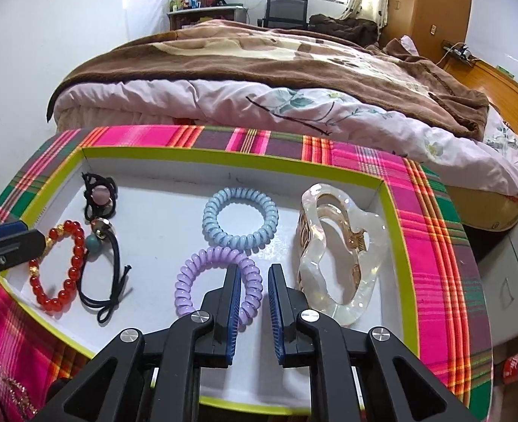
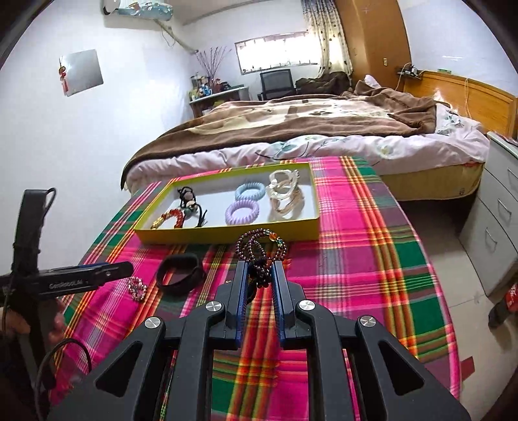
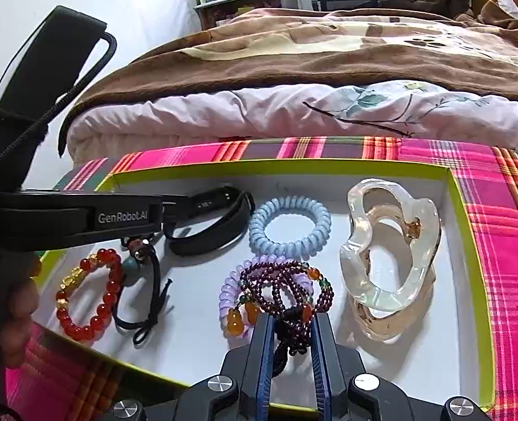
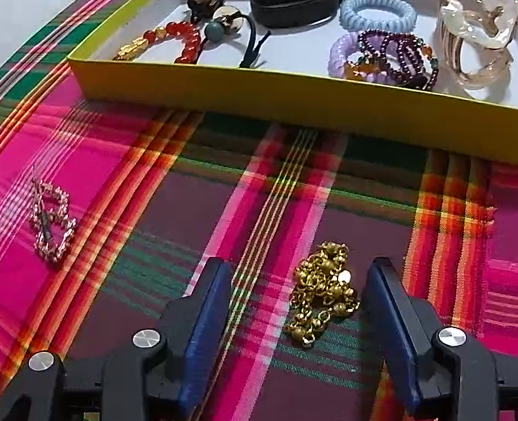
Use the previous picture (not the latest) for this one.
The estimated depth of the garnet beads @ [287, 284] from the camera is 14.0 cm.
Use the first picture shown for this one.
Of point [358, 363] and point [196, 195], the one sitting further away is point [196, 195].
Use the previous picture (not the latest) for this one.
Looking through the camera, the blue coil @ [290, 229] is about 20.5 cm away.
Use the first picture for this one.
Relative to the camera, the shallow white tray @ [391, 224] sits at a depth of 14.0 cm.
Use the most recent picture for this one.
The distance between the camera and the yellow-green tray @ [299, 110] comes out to 16.2 cm.
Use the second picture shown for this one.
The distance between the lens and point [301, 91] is 209.7 cm.
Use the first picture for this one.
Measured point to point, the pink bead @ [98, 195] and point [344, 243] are 19.2 cm apart.
